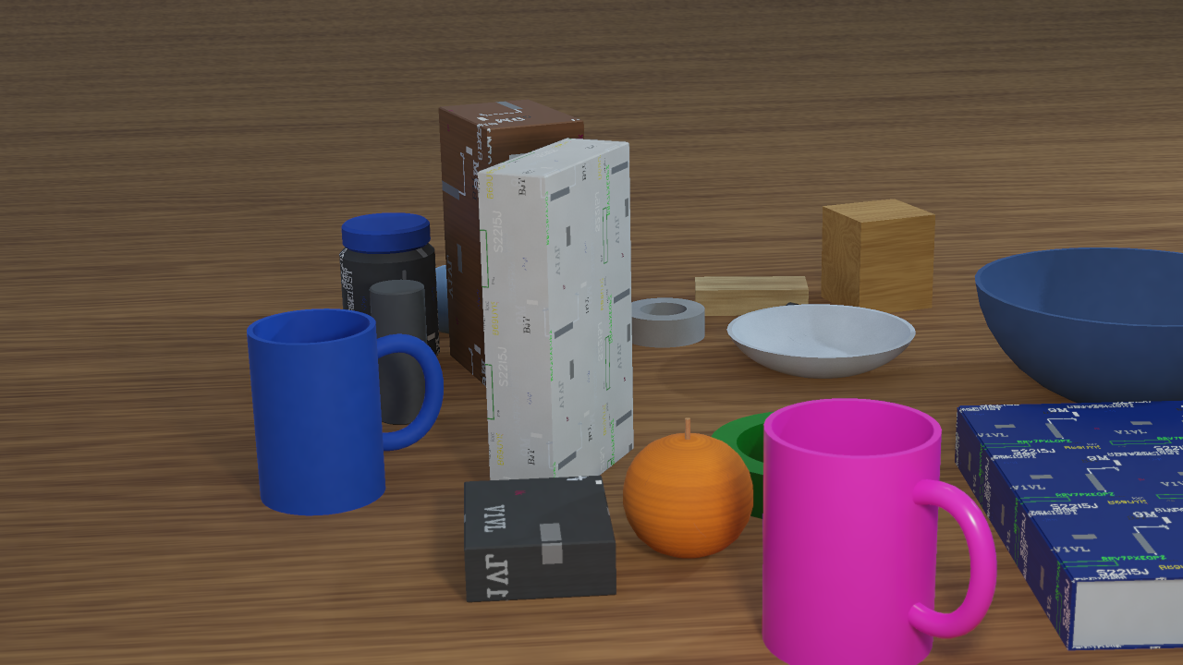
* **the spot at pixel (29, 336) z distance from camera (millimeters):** 1183
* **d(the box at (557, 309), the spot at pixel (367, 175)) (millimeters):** 915
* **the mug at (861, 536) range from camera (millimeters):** 667
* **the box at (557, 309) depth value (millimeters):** 836
